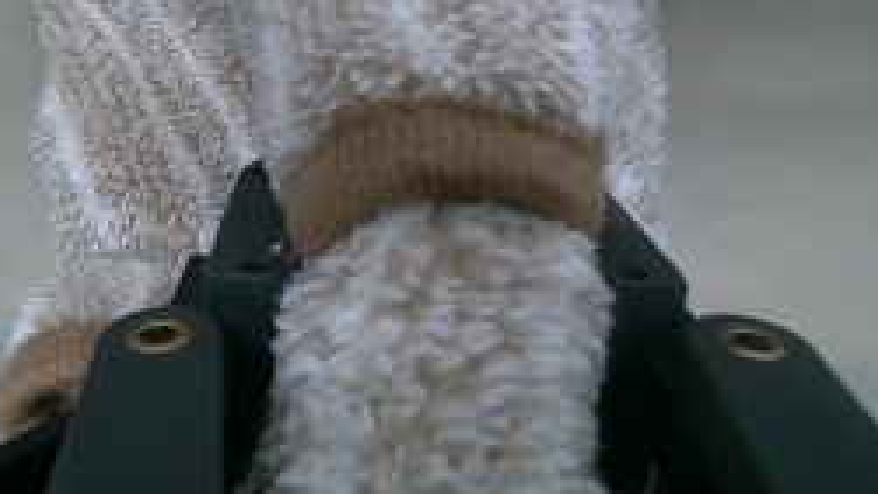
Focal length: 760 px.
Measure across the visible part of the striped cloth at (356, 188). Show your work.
Physical size ~ 8.5 cm
Endpoints: (47, 183), (656, 194)
Size in the image = sqrt((656 - 47)**2 + (194 - 183)**2) = 609 px
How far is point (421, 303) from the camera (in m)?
0.070
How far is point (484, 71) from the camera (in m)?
0.078
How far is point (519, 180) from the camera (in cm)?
7.5
